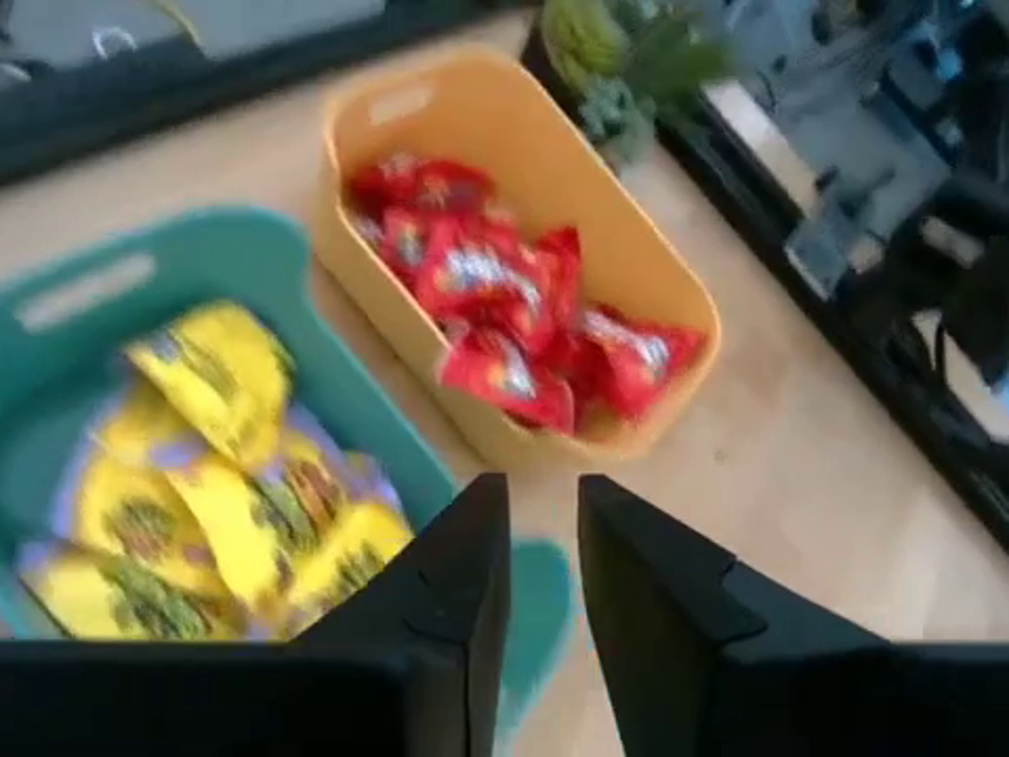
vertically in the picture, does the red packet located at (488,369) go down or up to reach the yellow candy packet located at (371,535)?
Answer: down
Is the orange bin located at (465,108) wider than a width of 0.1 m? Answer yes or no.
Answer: Yes.
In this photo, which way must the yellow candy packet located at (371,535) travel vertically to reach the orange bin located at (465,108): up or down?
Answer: up
